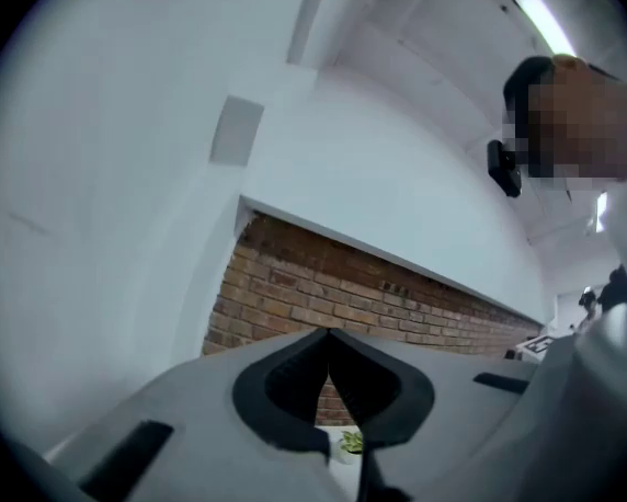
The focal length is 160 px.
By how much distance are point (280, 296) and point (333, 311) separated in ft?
0.777

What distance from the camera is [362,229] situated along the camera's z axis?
2.098ft

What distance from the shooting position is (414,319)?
0.764 meters

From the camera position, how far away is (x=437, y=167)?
0.919m

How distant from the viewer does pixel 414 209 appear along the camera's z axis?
74.1 centimetres

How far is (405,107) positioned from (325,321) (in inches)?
70.42

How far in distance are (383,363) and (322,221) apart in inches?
22.35

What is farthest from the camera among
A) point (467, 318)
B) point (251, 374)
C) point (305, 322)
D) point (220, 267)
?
point (467, 318)

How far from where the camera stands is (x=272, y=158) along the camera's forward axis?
60.7cm

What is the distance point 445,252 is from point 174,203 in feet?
3.894

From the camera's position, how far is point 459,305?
0.868 metres

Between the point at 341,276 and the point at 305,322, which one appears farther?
the point at 341,276

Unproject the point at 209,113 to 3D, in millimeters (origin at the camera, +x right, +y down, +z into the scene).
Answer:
(-324, -414, 375)

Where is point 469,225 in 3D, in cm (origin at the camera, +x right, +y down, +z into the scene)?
(108.5, -17.9, 86.8)

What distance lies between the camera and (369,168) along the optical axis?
0.725m

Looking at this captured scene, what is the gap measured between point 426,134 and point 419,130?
10.1 centimetres

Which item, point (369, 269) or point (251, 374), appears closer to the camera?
point (251, 374)

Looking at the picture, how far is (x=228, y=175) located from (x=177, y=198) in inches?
7.19

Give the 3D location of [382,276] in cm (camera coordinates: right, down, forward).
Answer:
(34.0, 13.0, 77.7)

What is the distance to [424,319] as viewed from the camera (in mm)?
778

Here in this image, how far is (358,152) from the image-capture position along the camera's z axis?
731 mm

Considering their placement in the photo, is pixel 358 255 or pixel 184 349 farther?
pixel 358 255

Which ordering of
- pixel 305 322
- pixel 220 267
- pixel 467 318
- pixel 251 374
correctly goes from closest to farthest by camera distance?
pixel 251 374, pixel 220 267, pixel 305 322, pixel 467 318
